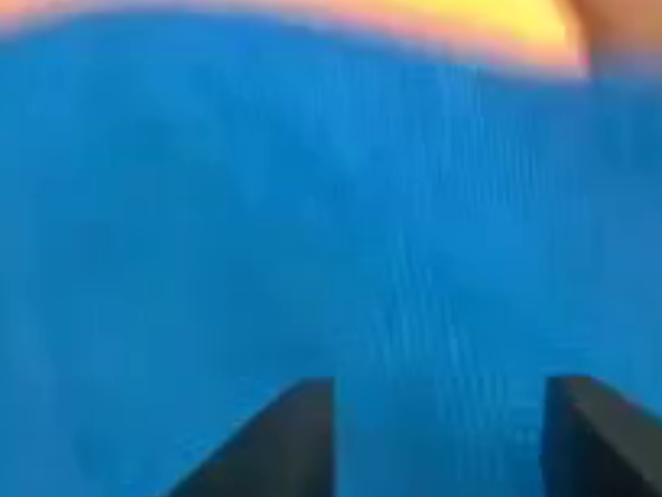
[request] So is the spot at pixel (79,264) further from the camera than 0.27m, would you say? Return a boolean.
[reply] false
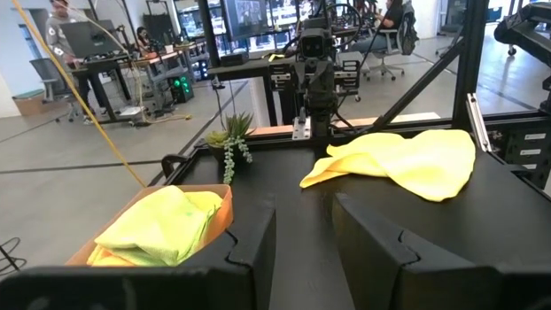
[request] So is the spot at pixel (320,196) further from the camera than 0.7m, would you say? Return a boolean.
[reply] false
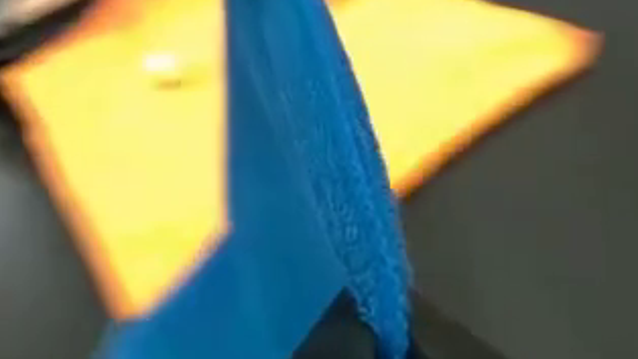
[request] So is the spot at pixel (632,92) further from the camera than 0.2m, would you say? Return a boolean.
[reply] true
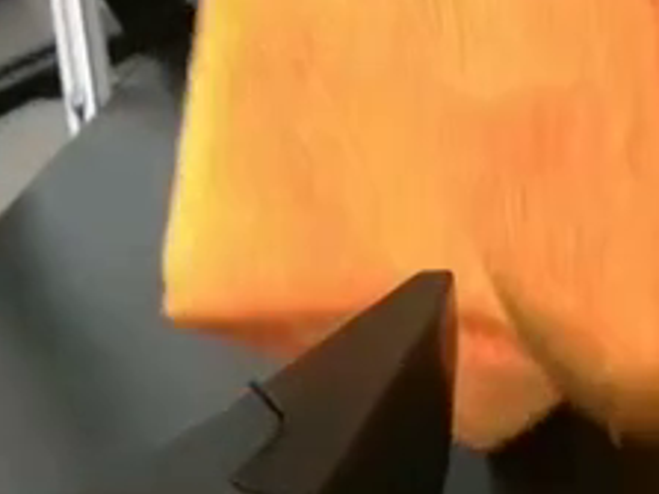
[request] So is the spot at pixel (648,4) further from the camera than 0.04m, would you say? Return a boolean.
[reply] true
